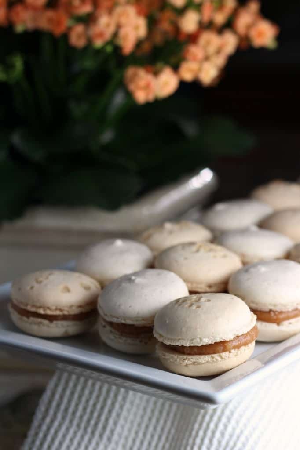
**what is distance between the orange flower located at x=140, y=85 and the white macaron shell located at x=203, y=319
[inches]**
9.4 inches

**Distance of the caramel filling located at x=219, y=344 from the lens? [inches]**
18.3 inches

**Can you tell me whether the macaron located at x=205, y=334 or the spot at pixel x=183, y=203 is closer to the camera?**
the macaron located at x=205, y=334

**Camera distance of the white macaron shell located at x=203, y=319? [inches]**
18.4 inches

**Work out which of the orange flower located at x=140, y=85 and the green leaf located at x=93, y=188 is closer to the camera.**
the orange flower

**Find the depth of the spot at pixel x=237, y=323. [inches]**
18.5 inches

